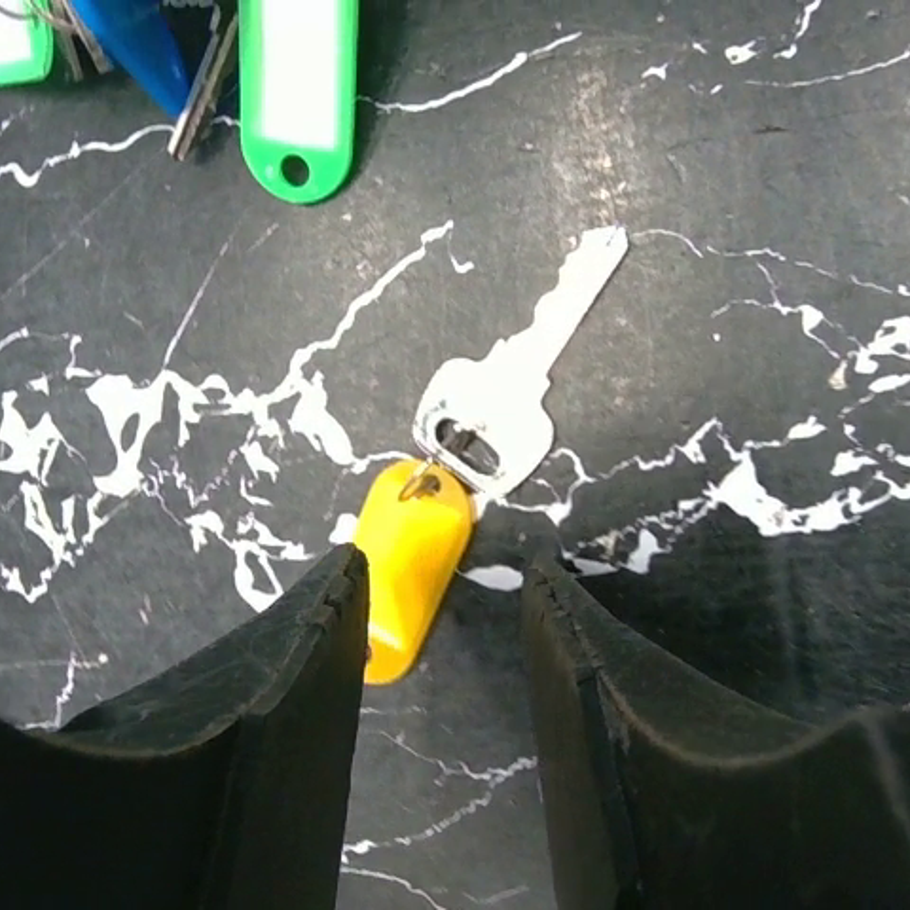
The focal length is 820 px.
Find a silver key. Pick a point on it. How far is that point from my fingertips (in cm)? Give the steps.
Where the fingertips would meet: at (442, 560), depth: about 14.9 cm
Silver key: at (484, 393), depth: about 15.4 cm
Ahead = object depth - fingertip depth = 15.4 - 14.9 = 0.5 cm
Right of the fingertips: about 0.8 cm
Down from the fingertips: about -3.1 cm
Straight-line distance = sqrt(ahead^2 + right^2 + down^2) = sqrt(0.5^2 + 0.8^2 + (-3.1)^2) = 3.2 cm
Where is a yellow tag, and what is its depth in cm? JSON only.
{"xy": [412, 539], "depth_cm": 15.3}
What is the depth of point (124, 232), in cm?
18.1
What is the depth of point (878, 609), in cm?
13.3
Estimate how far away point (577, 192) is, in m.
0.144
